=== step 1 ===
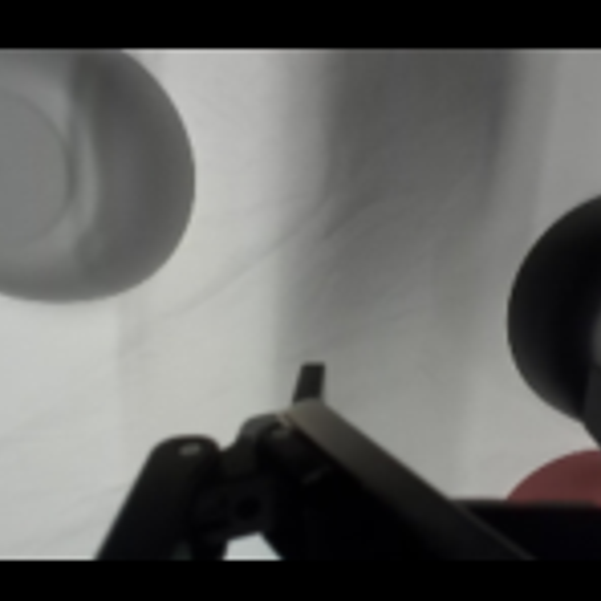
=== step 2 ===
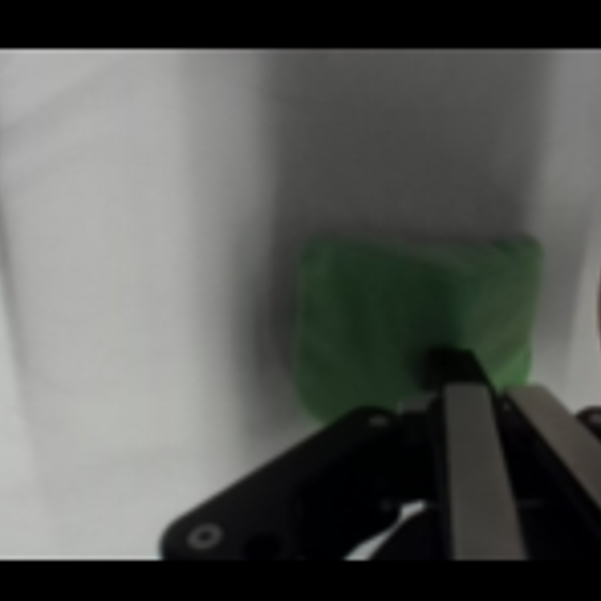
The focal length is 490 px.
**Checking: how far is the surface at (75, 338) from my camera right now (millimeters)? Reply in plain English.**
The z-distance from the camera to the surface at (75, 338) is 210 mm.

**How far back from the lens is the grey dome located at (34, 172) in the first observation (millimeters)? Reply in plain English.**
As far as I can tell, the grey dome located at (34, 172) in the first observation is 278 mm from the camera.

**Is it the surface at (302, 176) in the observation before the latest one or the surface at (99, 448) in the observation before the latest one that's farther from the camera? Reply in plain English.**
Of the surface at (302, 176) in the observation before the latest one and the surface at (99, 448) in the observation before the latest one, the one farther from the camera is the surface at (99, 448) in the observation before the latest one.

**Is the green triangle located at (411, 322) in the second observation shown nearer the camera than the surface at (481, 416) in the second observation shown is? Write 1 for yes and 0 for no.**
0

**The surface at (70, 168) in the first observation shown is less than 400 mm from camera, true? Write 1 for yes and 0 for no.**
1

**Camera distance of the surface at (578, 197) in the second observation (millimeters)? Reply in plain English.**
The surface at (578, 197) in the second observation appears at a camera distance of 189 mm.

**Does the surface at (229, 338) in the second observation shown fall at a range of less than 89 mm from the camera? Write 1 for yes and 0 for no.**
0

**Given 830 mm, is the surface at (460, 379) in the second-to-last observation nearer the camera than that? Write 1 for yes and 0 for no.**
1

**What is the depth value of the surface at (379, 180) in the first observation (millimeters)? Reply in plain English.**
The depth of the surface at (379, 180) in the first observation is 325 mm.

